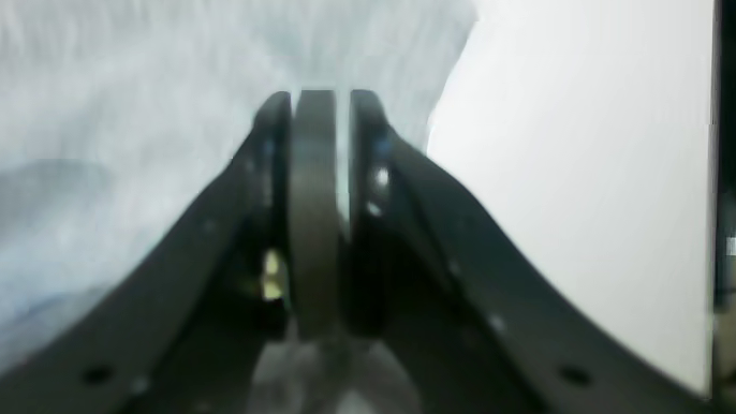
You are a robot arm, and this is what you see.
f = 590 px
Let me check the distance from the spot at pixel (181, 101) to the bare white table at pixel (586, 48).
184 mm.
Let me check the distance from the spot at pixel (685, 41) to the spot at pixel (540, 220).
132 mm.
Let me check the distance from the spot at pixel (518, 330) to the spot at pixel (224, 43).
155 mm.
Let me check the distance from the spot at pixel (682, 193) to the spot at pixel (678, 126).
33 mm.
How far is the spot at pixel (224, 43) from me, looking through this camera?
190 mm.
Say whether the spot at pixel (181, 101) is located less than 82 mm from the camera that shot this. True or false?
False.
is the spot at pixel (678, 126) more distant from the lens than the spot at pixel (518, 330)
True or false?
True.
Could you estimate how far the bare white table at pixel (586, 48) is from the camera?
266 mm.
